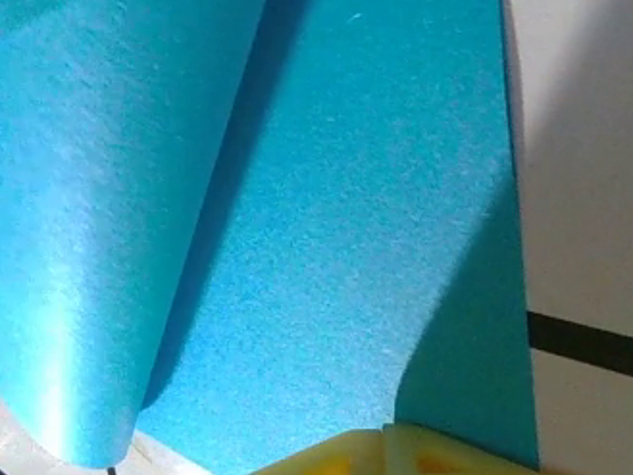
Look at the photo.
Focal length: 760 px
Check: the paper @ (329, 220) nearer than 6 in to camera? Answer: yep
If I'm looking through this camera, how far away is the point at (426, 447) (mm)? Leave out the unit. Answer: 84
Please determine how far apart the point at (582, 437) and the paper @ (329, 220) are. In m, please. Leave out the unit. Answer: 0.035
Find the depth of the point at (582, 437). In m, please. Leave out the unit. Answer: 0.073
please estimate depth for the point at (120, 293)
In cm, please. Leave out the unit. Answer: 11.0
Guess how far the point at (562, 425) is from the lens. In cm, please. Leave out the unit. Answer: 7.5
